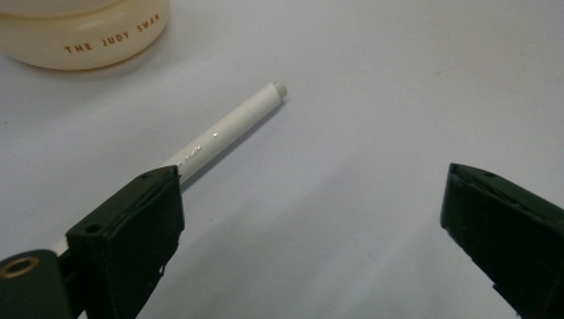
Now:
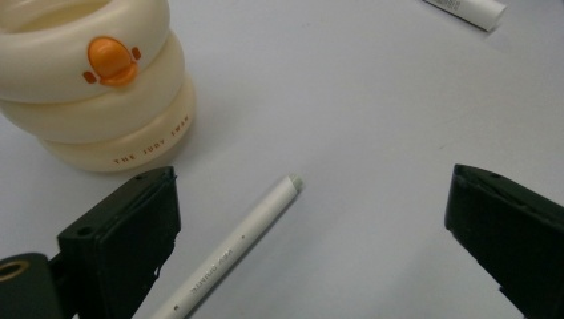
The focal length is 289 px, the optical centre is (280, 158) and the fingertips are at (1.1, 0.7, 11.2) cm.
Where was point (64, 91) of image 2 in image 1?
out of view
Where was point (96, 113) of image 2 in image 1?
out of view
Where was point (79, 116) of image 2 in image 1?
out of view
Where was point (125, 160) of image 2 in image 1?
[79, 49]
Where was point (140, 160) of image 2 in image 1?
[99, 54]
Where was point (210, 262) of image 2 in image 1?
[177, 160]
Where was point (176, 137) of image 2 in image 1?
[144, 37]
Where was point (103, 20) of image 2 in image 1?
out of view
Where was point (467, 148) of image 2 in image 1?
[465, 74]
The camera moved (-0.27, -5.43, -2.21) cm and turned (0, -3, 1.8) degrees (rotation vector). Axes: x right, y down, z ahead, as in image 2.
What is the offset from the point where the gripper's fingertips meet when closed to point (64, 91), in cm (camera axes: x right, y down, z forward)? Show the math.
Match in image 1: out of view, so can't triangulate
Depth ≈ 12.7 cm
Right of the camera = (x - centre x) · depth / focal length = (64 - 280) · 12.7 / 289 = -9.5 cm
Down from the camera = (y - centre y) · depth / focal length = (91 - 158) · 12.7 / 289 = -2.9 cm
Offset = (right, down, depth) - fingertips = (-9.5, -2.9, 12.7) - (1.1, 0.7, 11.2) = (-10.6, -3.6, 1.5) cm
Between the fingers? no
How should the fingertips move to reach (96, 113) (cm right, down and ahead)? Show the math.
Match in image 1: out of view, so can't triangulate
Depth ≈ 14.4 cm
Right of the camera = (x - centre x) · depth / focal length = (96 - 280) · 14.4 / 289 = -9.2 cm
Down from the camera = (y - centre y) · depth / focal length = (113 - 158) · 14.4 / 289 = -2.2 cm
Offset = (right, down, depth) - fingertips = (-9.2, -2.2, 14.4) - (1.1, 0.7, 11.2) = (-10.3, -2.9, 3.2) cm
Between the fingers? no
